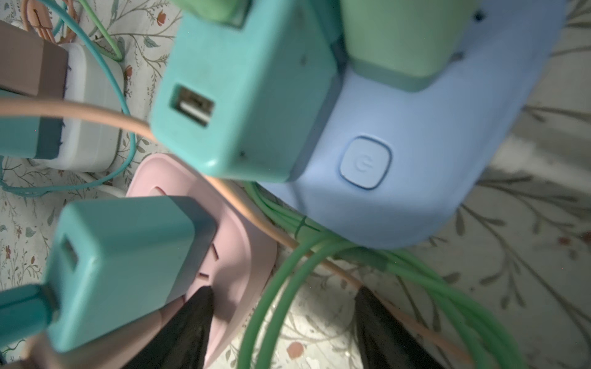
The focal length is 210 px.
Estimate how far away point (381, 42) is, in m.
0.049
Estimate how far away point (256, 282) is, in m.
0.097
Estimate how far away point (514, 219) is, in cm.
7.8
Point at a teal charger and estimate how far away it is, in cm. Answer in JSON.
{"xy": [130, 249], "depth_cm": 6.3}
